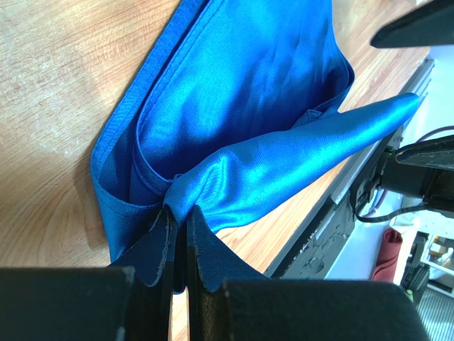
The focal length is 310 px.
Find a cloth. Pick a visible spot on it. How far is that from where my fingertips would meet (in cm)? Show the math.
Where the fingertips would meet: at (182, 212), depth ≈ 14.9 cm
Cloth: at (226, 131), depth ≈ 18.2 cm
Forward = object depth − fingertip depth = 18.2 − 14.9 = 3.3 cm
Right of the fingertips ≈ 2.6 cm
Down from the fingertips ≈ -4.3 cm
Distance = √(forward² + right² + down²) = √(3.3² + 2.6² + (-4.3)²) = 6.0 cm
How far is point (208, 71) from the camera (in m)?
0.16
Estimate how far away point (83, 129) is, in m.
0.12
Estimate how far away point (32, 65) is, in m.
0.10
